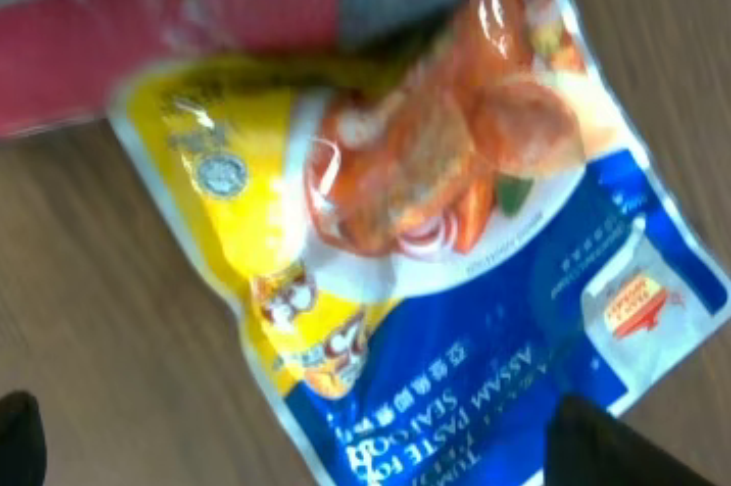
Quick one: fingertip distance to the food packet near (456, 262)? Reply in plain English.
Distance from the fingertips to the food packet near (456, 262): 3.8 inches.
